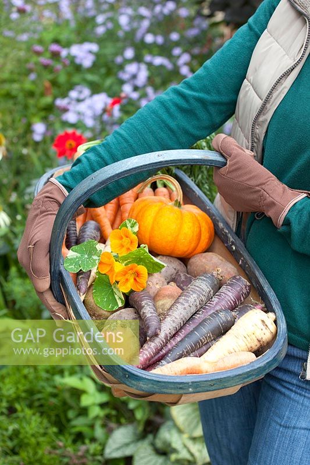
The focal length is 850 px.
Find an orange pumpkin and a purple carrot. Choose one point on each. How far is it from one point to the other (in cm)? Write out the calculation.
Orange pumpkin: at (171, 224), depth ~ 135.8 cm
Purple carrot: at (215, 303), depth ~ 126.9 cm
Difference in the image plane ~ 13.6 cm
Depth difference = 135.8 - 126.9 = 8.9 cm
Distance = sqrt(difference in the image plane**2 + depth difference**2) = sqrt(13.6**2 + 8.9**2) = 16.3 cm
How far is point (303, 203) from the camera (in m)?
1.18
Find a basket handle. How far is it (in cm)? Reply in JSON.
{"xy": [107, 180], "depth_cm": 118.2}
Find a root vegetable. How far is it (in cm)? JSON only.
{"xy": [205, 365], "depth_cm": 115.2}
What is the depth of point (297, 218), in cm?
117.5
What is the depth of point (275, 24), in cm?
126.8
